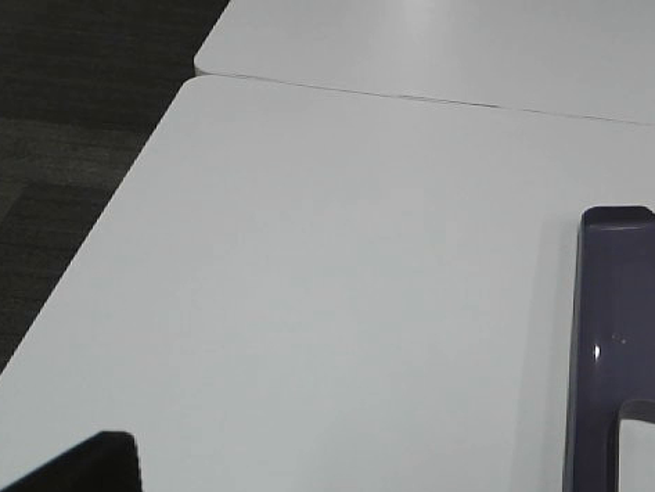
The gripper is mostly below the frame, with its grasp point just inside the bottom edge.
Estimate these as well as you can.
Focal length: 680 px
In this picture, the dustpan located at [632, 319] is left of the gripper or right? right
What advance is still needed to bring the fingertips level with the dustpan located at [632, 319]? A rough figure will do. about 35 cm
